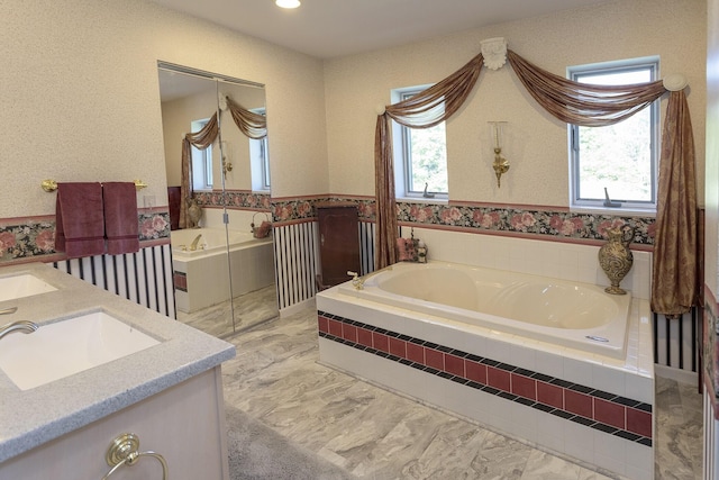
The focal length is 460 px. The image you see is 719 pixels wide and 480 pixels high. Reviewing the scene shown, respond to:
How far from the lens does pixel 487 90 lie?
3.53 m

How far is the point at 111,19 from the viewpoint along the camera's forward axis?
2.82m

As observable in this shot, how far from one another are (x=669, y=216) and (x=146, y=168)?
3330 mm

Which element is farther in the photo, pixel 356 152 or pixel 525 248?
pixel 356 152

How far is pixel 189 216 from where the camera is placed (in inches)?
133

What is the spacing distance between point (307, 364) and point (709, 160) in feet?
8.46

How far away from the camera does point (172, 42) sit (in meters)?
3.17

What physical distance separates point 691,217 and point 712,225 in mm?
1695

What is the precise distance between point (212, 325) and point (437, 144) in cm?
244

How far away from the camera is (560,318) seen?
10.2ft

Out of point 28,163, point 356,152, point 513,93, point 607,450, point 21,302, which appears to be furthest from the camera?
point 356,152

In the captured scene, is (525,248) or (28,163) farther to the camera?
(525,248)

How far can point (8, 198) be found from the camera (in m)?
2.46

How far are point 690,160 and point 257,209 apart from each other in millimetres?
3086

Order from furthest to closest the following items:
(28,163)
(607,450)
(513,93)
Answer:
1. (513,93)
2. (28,163)
3. (607,450)

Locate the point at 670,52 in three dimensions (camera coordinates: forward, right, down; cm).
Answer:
(278, 189, -114)

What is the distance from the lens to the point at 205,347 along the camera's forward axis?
45.3 inches

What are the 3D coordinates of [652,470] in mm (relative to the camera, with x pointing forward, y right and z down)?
(1955, 1253, 986)

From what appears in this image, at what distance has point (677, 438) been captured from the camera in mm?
2264

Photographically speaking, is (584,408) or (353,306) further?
(353,306)

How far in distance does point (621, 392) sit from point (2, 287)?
112 inches

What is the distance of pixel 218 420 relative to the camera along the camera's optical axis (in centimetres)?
116

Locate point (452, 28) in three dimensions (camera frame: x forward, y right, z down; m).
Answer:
(3.57, 0.73, -1.65)
